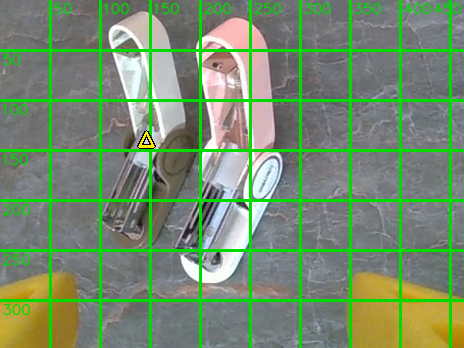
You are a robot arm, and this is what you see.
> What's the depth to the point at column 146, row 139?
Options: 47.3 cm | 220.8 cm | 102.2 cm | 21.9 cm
21.9 cm
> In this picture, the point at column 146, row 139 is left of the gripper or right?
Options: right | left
left
